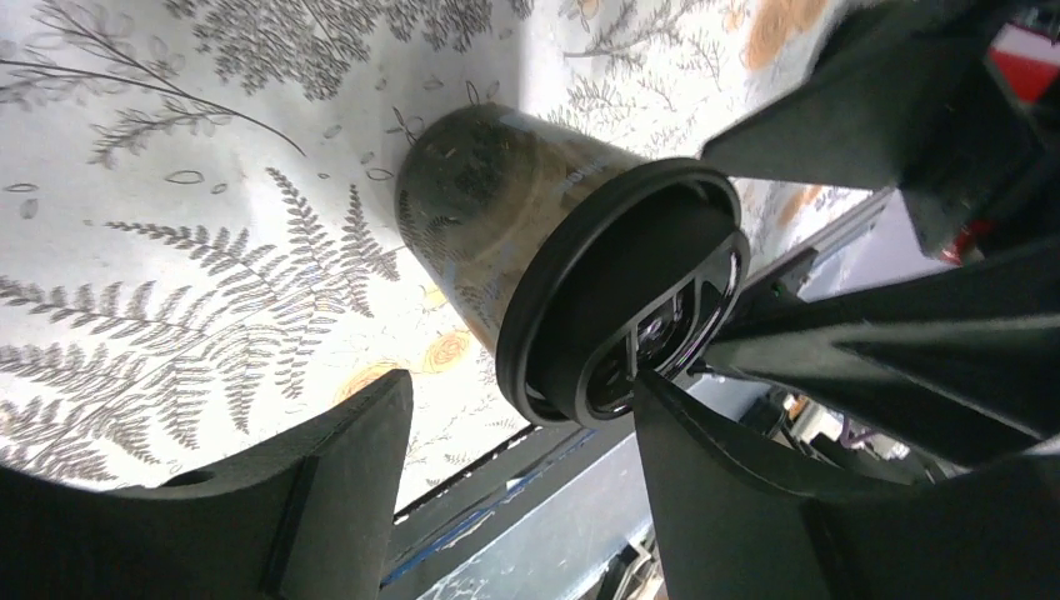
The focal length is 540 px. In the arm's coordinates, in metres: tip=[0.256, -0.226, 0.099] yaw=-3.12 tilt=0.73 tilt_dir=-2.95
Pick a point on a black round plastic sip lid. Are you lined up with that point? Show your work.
Black round plastic sip lid: at (624, 296)
Spot straight below the gripper: (524, 373)
Gap right in the picture ~ 0.018 m
Gap up in the picture ~ 0.030 m
Picture right, in the arm's axes = (cos(yaw), sin(yaw)) = (cos(-3.12), sin(-3.12)) = (-1.000, -0.022)
Picture up, in the arm's axes = (-sin(yaw), cos(yaw)) = (0.022, -1.000)
Move = gap right * picture right + gap up * picture up = 0.018 * (-1.000, -0.022) + 0.030 * (0.022, -1.000) = (-0.017, -0.030) m
Goal = tip + move = (0.256, -0.226) + (-0.017, -0.030) = (0.239, -0.256) m
Length of the move = sqrt((-0.017)**2 + (-0.030)**2) = 0.034 m
Lined up (within 0.02 m)? 0.034 >= 0.02, so no
